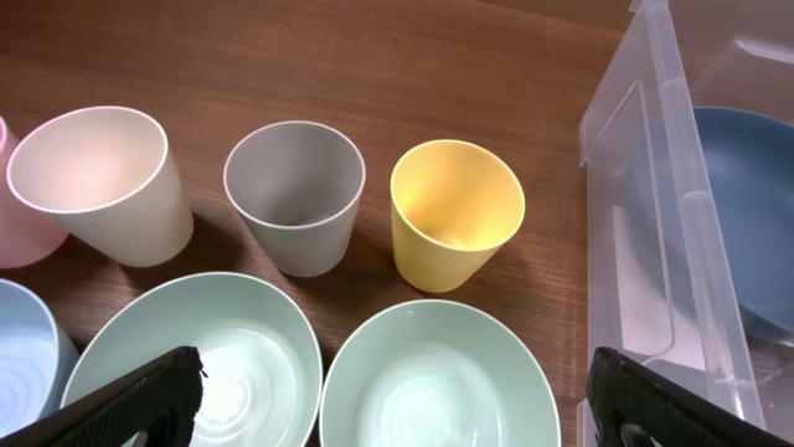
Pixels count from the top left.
Was the camera aimed too far right to have the blue bowl located at [37, 348] centred?
[1] yes
[2] no
Answer:
[1] yes
The blue bowl located at [37, 348] would fall on which page of a book spread, right or left, if the image is printed mirrored?
[1] right
[2] left
Answer:
[1] right
